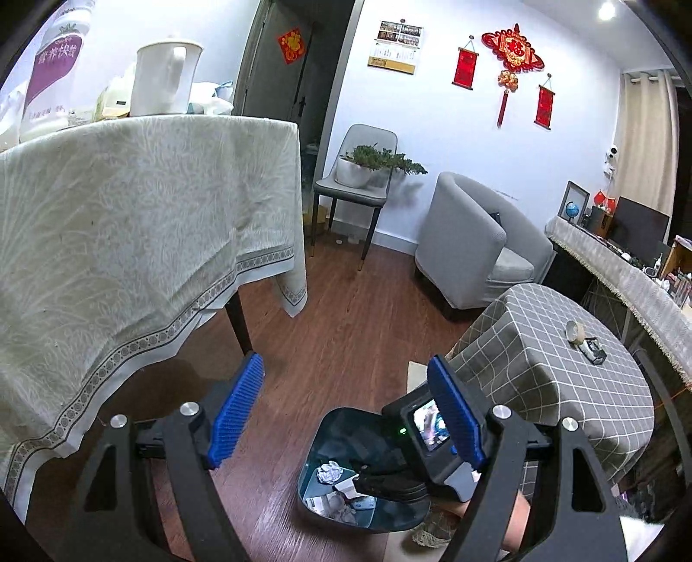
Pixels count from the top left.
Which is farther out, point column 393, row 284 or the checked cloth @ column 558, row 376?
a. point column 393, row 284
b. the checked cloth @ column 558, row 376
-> a
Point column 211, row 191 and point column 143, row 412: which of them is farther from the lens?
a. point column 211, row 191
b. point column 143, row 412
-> b
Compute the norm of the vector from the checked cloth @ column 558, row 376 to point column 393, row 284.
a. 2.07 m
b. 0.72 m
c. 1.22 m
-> c
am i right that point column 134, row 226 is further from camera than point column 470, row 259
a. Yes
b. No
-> b
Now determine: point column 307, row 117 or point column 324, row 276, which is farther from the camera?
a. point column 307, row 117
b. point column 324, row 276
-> a
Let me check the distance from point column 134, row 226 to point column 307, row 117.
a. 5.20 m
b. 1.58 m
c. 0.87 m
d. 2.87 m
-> d
